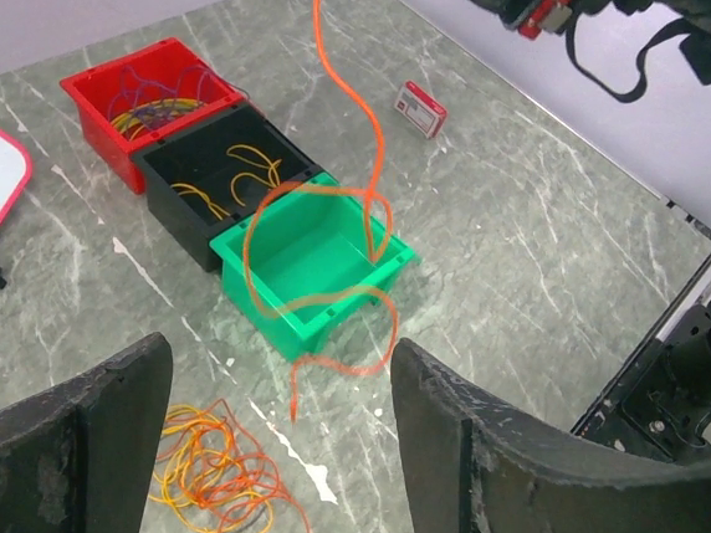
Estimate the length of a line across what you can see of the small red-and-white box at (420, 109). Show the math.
Actual size ≈ 7.1 cm
Edge pixels: (401, 91), (440, 127)
Size in the image = √((440 - 401)² + (127 - 91)²) = 53 px
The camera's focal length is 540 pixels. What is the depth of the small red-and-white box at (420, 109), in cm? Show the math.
Distance from the camera = focal length × actual size / size in the image = 540 × 7.1 / 53 = 72.3 cm
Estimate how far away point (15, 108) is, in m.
0.60
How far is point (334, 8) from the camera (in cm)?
81.1
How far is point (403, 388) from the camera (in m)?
0.13
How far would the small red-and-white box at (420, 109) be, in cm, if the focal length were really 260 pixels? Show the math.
Distance from the camera = focal length × actual size / size in the image = 260 × 7.1 / 53 = 34.8 cm
